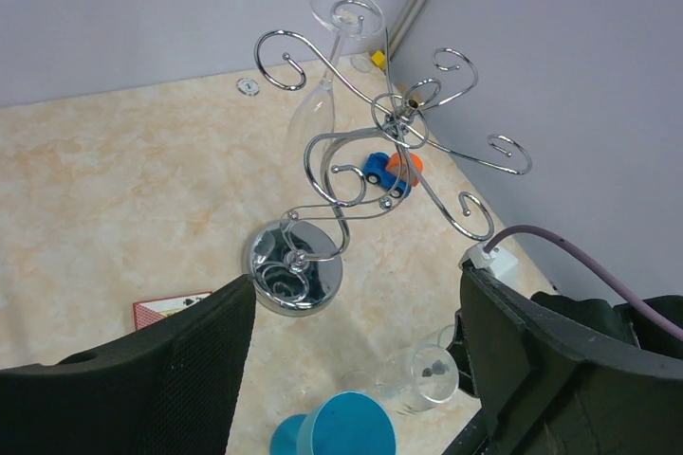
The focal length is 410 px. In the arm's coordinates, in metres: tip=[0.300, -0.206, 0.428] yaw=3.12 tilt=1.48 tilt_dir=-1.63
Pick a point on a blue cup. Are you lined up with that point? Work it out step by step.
Blue cup: pixel (346, 428)
Going straight down, the gripper lands at: (218, 432)
Offset right in the image ≈ 0.108 m
Offset up in the image ≈ -0.006 m
Image right, in the arm's axes = (cos(yaw), sin(yaw)) = (cos(3.12), sin(3.12)) = (-1.000, 0.022)
Image up, in the arm's axes = (-sin(yaw), cos(yaw)) = (-0.022, -1.000)
Move = offset right × image right + offset up × image up = 0.108 × (-1.000, 0.022) + (-0.006) × (-0.022, -1.000) = (-0.108, 0.008) m
Target = tip + move = (0.300, -0.206) + (-0.108, 0.008) = (0.192, -0.198) m
Length of the move = √((-0.108)² + 0.008²) = 0.108 m
Lined up (within 0.02 m)? 0.108 ≥ 0.02, so no
